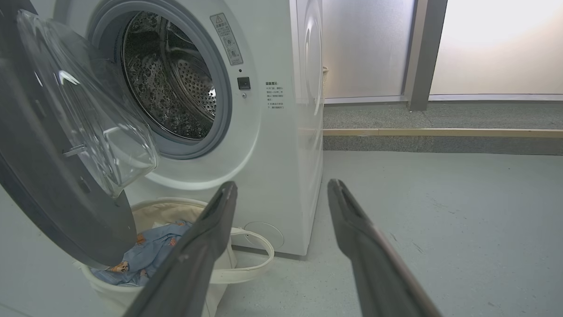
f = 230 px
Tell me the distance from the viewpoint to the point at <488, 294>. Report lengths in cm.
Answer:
about 49.7 cm
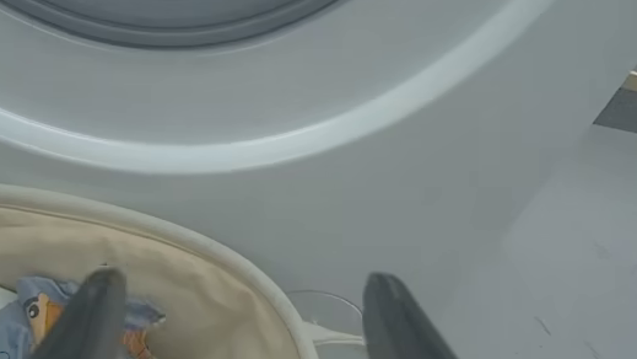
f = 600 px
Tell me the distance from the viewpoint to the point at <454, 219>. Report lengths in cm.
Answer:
about 43.1 cm
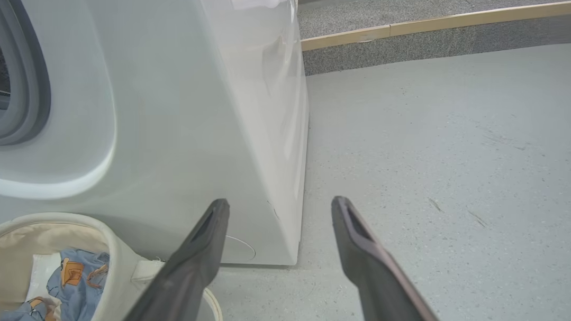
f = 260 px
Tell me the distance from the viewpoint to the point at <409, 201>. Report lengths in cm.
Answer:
about 47.6 cm
